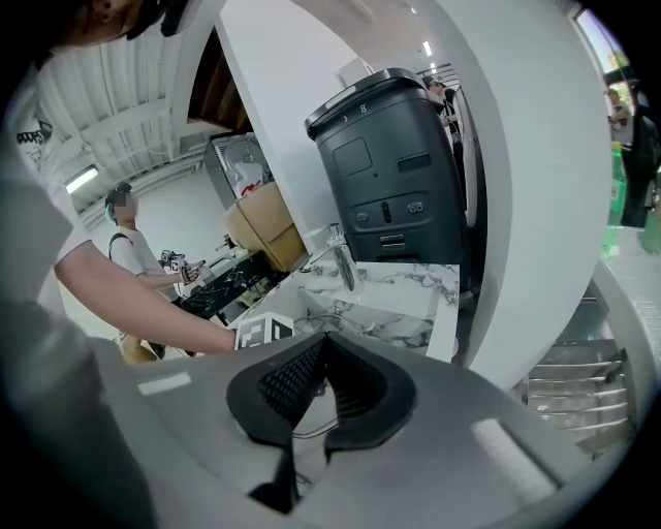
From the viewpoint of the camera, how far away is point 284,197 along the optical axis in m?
0.799

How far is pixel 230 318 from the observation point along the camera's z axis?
1.409 m

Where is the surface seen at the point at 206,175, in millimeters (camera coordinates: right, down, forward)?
(-2481, -1668, 2414)

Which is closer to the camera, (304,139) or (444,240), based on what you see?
(444,240)

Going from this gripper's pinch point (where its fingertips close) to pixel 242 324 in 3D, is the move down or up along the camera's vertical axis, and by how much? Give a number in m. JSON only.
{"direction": "down", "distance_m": 0.045}

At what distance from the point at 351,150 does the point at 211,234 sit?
3185 mm

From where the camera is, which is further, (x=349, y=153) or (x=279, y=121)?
(x=279, y=121)

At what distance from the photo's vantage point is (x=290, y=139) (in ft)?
2.334

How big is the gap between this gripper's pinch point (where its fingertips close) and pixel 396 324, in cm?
24.7

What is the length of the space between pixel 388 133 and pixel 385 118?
0.185 ft

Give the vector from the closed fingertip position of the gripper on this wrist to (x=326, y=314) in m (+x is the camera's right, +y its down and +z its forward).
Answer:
(-0.002, 0.116, 0.345)

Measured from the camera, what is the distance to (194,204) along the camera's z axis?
7.696 feet

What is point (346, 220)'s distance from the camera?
0.745 m

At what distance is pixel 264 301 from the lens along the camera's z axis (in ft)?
1.368

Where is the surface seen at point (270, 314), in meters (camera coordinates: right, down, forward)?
(-0.082, 0.077, 0.199)

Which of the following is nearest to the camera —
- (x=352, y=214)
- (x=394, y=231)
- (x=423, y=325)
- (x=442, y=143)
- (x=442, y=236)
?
(x=423, y=325)

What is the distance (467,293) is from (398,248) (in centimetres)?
43.8

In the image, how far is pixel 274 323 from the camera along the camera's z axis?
0.647 ft

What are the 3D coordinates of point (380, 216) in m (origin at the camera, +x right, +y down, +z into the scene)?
(0.210, -0.174, 0.617)

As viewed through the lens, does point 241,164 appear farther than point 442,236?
Yes

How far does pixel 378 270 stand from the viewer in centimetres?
35.8

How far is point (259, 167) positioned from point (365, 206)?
1393 mm

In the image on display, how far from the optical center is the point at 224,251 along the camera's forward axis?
1.186 meters

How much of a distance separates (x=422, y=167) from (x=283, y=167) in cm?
62.7

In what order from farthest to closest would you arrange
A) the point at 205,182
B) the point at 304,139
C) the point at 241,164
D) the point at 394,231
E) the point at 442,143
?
the point at 205,182 > the point at 241,164 > the point at 304,139 > the point at 394,231 > the point at 442,143

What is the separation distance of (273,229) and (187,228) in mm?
2831

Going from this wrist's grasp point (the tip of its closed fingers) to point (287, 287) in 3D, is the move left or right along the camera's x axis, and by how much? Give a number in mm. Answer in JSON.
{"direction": "left", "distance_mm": 123}
